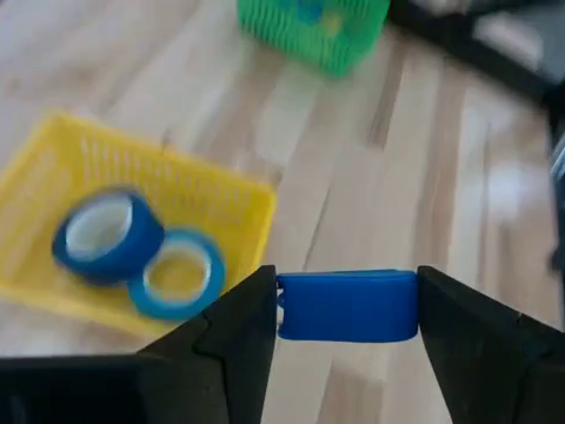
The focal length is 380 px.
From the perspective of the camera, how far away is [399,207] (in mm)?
366

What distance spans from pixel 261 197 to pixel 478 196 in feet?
0.885

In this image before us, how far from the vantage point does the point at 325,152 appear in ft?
1.222

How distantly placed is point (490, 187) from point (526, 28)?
37.9 cm

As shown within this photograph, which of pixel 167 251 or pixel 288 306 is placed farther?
pixel 167 251

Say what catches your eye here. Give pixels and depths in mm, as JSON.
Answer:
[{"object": "blue tape roll", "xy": [347, 307], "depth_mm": 97}]

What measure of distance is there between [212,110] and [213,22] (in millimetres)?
118

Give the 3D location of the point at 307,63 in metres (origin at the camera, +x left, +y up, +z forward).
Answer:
(-0.029, 0.164, 0.420)

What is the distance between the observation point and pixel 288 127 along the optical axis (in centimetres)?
37.3

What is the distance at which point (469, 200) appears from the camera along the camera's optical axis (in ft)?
1.305

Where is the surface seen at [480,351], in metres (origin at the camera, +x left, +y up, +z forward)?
(-0.038, -0.027, 0.069)

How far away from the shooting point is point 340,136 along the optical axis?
1.272ft

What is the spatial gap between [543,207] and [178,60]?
0.437 metres

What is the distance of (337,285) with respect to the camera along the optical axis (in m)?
0.098

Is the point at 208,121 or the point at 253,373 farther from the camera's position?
the point at 208,121

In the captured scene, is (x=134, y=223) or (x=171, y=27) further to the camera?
(x=171, y=27)

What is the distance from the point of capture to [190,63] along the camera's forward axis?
0.376 meters

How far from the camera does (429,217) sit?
37.2 cm
